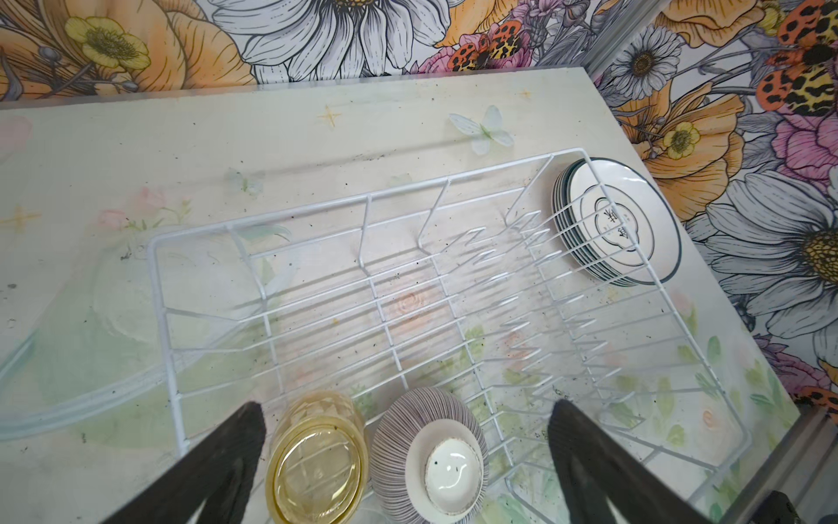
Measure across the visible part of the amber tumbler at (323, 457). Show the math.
Real span ~ 5.9 cm
Edge pixels: (270, 457), (368, 457)
Span in the image = 368 - 270 = 98 px
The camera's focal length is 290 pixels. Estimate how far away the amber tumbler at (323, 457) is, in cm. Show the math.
Depth = focal length * real span / span in the image = 290 * 5.9 / 98 = 17.5 cm
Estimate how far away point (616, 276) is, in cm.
40.5
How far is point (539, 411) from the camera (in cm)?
35.6
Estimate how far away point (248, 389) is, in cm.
28.4
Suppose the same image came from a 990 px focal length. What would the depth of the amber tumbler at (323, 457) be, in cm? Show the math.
Depth = focal length * real span / span in the image = 990 * 5.9 / 98 = 59.6 cm
